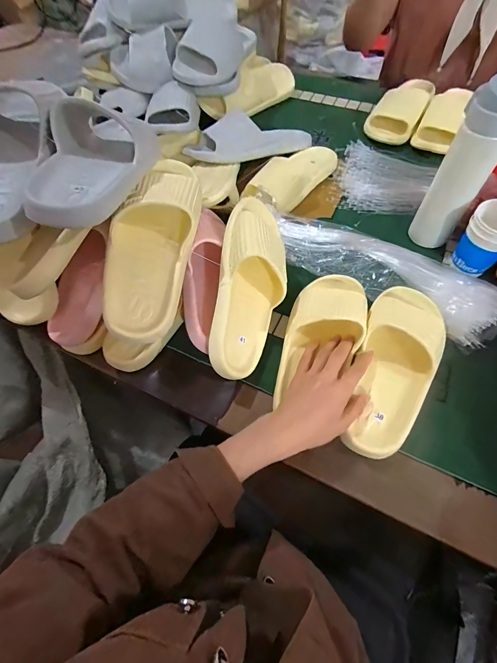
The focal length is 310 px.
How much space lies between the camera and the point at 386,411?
384 millimetres

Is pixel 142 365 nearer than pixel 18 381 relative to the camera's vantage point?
Yes

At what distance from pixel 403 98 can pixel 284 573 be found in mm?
923

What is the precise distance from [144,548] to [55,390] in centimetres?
39.8

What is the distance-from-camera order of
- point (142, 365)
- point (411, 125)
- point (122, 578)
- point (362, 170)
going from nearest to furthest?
1. point (122, 578)
2. point (142, 365)
3. point (362, 170)
4. point (411, 125)

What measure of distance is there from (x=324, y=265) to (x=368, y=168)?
277 mm

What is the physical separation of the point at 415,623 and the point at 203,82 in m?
1.056

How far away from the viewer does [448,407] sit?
40.3 centimetres

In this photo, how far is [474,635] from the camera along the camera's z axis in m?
0.793

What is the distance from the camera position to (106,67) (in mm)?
743

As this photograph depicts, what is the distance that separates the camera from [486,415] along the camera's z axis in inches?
15.27

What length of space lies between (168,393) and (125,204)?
26.0 centimetres

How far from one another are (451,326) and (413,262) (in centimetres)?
11.7

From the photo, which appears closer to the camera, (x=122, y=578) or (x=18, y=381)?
(x=122, y=578)

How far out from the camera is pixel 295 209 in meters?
0.613

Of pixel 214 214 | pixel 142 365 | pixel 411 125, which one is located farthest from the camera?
pixel 411 125

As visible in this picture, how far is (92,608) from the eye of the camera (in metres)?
0.235

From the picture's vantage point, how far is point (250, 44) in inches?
28.29

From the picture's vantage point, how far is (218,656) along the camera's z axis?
215mm

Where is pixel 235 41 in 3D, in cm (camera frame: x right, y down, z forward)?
(-2.7, -61.4, 66.4)

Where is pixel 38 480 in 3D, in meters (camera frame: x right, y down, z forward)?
(-0.346, 0.245, 0.515)

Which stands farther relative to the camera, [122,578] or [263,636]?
[263,636]

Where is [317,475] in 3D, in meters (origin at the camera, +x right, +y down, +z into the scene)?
(0.081, 0.169, 0.367)
